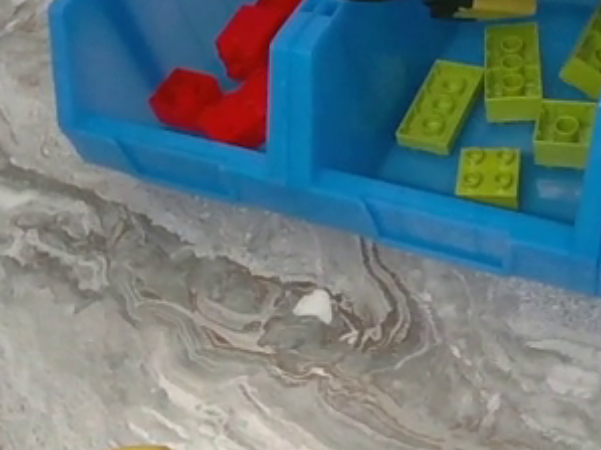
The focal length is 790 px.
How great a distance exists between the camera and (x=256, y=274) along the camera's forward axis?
1.410 feet

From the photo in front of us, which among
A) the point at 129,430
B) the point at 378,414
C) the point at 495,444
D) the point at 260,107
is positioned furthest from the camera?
the point at 260,107

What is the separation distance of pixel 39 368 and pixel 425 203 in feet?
0.73

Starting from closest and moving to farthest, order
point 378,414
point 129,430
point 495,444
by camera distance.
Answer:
point 495,444
point 378,414
point 129,430

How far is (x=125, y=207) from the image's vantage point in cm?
48.4

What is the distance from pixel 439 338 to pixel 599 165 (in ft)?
0.39

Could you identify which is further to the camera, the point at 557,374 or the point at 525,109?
the point at 525,109

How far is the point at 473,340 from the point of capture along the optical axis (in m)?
0.37

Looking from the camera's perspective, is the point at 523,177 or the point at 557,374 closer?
the point at 557,374

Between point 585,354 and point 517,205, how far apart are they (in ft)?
0.28

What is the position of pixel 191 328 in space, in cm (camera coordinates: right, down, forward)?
(-5.5, 5.3, 42.0)

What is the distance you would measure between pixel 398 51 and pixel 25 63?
0.31 meters

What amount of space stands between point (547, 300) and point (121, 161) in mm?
246

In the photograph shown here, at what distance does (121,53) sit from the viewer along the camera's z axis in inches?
18.60

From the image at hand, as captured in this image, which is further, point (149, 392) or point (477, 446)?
point (149, 392)

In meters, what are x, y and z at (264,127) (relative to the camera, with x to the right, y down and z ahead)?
(-0.020, -0.057, 0.463)

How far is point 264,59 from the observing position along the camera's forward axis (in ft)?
1.63

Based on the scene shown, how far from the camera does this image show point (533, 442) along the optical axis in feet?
1.10

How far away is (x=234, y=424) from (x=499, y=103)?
21.7cm

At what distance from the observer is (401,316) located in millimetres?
391

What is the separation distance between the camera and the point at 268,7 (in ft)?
1.71

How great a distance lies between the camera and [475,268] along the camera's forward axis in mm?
372

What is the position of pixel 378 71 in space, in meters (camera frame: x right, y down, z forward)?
(0.042, -0.083, 0.416)
